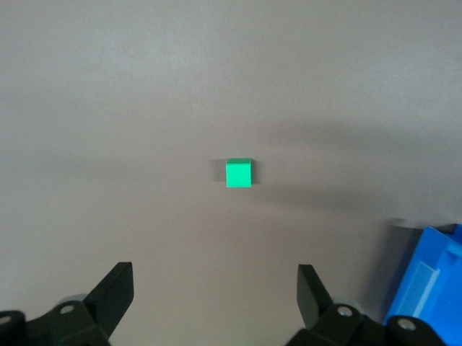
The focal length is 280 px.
Query: Within the frame, could more equal-width items be lined up side by side to the right of the blue bin located at (429,295) than to its left?
Result: No
Query: To drag the blue bin located at (429,295) toward the centre of the photo, which way should it be pulled, right or left?
Result: Left
